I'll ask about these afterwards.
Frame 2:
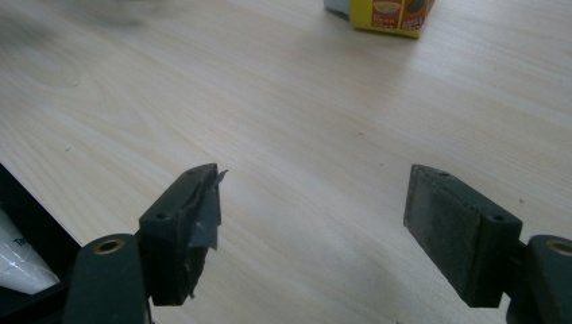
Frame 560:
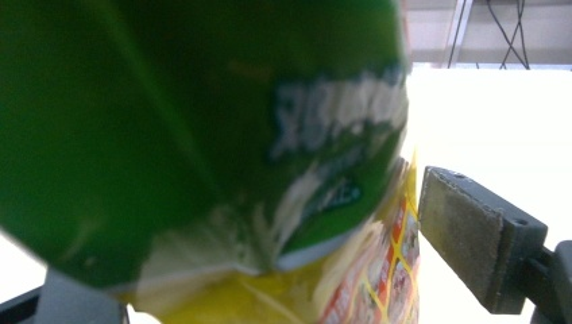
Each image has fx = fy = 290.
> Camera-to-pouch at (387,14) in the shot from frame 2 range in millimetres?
About 192mm.
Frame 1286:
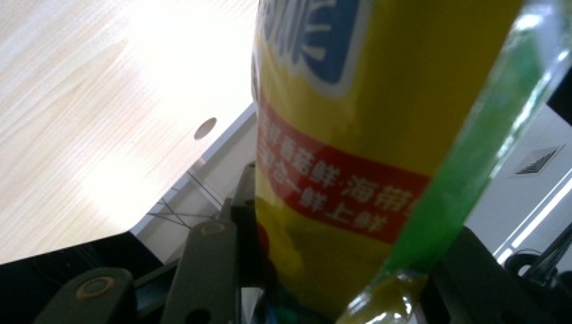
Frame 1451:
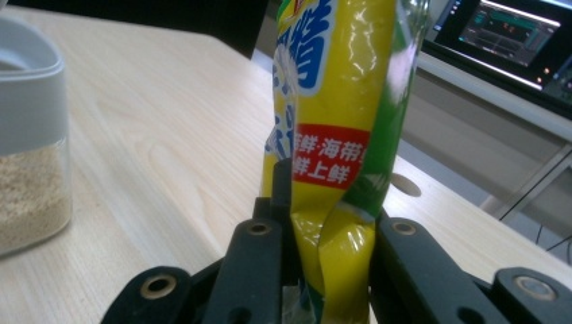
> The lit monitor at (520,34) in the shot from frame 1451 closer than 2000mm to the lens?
Yes.
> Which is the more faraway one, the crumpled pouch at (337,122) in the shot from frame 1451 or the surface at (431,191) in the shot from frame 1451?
I'd go with the surface at (431,191) in the shot from frame 1451.
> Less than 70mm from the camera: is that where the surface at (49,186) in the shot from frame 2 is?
No.
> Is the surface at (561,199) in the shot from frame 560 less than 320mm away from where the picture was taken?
Yes.
